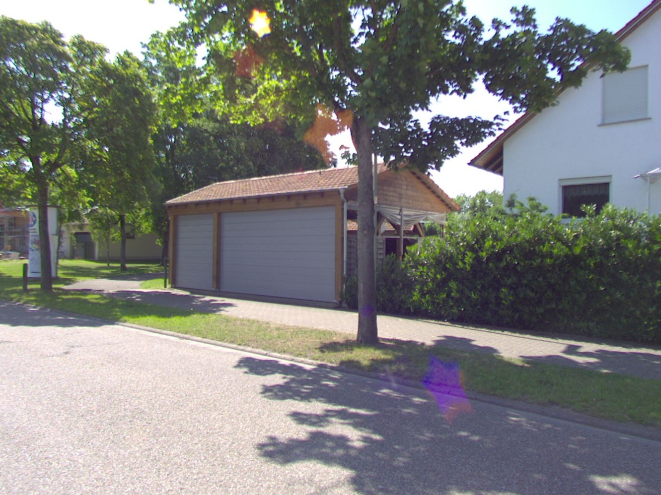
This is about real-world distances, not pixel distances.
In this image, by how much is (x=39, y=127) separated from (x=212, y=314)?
10113 mm

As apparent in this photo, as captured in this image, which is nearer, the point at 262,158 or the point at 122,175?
the point at 122,175

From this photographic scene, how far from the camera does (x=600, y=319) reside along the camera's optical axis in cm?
880

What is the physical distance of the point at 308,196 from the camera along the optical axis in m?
14.0

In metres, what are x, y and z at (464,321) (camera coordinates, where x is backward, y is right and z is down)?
(-10.72, 2.89, 1.55)

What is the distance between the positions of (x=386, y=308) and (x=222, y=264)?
6925mm

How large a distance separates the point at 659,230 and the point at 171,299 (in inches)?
510

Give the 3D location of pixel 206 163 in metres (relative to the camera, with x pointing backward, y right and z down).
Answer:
(-31.89, -8.00, -5.31)

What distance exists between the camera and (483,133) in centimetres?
762

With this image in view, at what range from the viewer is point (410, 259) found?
11512 millimetres

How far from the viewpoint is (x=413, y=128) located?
766 cm

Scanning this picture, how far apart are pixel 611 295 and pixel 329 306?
265 inches

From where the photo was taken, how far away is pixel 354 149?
314 inches

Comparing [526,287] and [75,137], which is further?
[75,137]

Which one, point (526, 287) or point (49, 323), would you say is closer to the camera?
point (526, 287)

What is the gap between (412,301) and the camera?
11.2 m

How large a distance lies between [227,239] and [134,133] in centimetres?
454

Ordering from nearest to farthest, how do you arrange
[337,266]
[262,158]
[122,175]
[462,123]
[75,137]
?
[462,123] < [337,266] < [75,137] < [122,175] < [262,158]

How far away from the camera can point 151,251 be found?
158 ft

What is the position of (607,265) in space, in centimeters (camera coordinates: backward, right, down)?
(-878, 489, 30)

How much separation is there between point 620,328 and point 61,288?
62.4ft

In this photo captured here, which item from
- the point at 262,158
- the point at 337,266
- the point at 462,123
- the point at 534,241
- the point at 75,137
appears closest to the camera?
the point at 462,123

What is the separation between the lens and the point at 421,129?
7.53m
